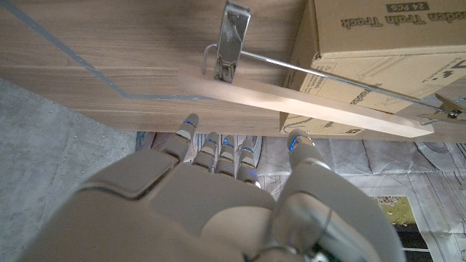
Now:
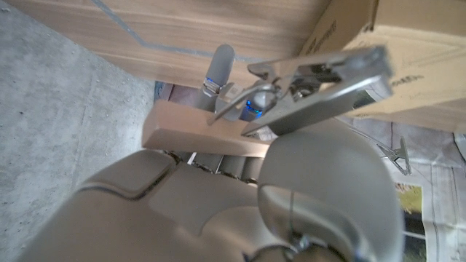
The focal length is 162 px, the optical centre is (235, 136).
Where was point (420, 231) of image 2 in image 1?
[421, 244]
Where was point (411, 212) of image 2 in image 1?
[406, 224]
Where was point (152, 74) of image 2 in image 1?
[133, 125]
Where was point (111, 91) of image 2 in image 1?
[89, 146]
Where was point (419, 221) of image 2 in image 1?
[417, 233]
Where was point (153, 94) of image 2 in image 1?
[134, 145]
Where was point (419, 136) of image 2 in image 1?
[388, 149]
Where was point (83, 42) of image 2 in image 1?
[63, 101]
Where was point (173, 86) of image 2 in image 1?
[155, 134]
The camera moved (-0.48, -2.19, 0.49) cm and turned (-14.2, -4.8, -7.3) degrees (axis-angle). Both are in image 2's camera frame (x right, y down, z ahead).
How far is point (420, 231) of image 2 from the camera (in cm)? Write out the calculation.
In image 1: (421, 244)
Lens distortion: small, but non-square pixels can throw off triangulation
Depth by eye ≈ 44.7 cm
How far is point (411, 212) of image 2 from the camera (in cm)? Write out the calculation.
In image 1: (406, 224)
Lens distortion: small, but non-square pixels can throw off triangulation
Depth by eye ≈ 46.3 cm
